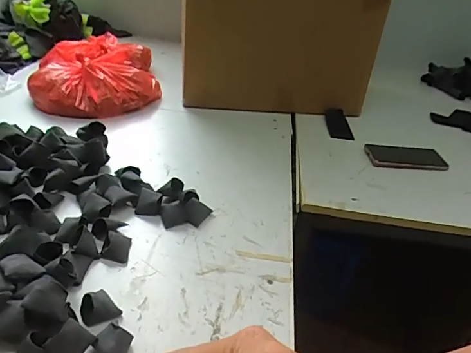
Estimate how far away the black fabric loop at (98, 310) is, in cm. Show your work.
Opposite edges: (83, 322), (121, 310)
Physical span across the view ≈ 4.6 cm
Span in pixels = √((121 - 83)² + (322 - 310)²) = 40 px
Focal length ≈ 390 px
Distance = focal length · physical span / span in pixels = 390 · 4.6 / 40 = 44.8 cm
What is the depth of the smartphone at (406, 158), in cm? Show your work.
Opposite edges: (367, 155), (445, 161)
Physical span across the view ≈ 16.5 cm
Span in pixels = √((445 - 367)² + (161 - 155)²) = 78 px
Distance = focal length · physical span / span in pixels = 390 · 16.5 / 78 = 82.5 cm
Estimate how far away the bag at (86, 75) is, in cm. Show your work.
Opposite edges: (27, 86), (151, 65)
Physical span across the view ≈ 30.4 cm
Span in pixels = √((151 - 27)² + (86 - 65)²) = 126 px
Distance = focal length · physical span / span in pixels = 390 · 30.4 / 126 = 94.1 cm
